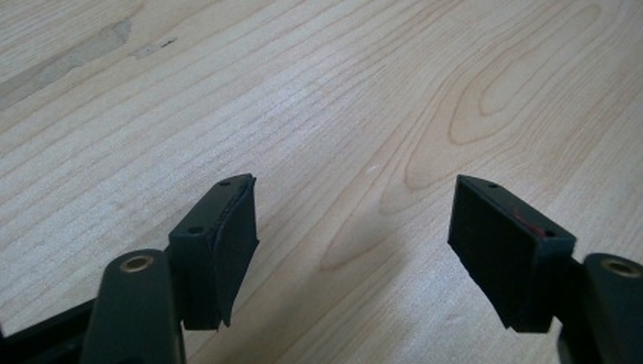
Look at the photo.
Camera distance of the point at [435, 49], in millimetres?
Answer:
Roughly 151 millimetres
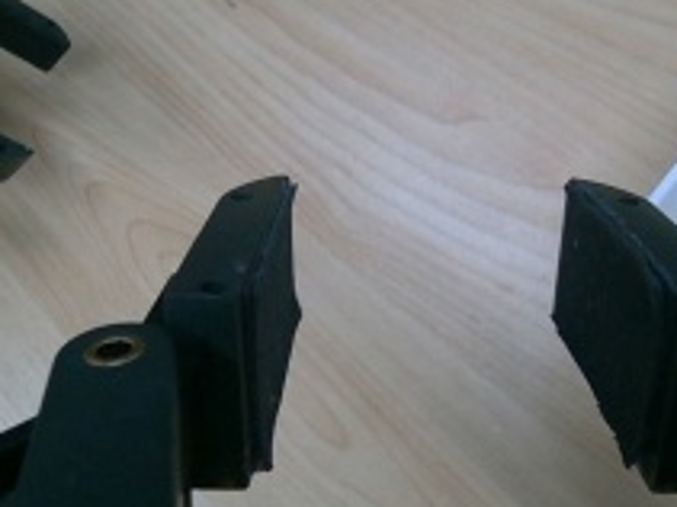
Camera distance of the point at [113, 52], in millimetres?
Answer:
Roughly 329 millimetres
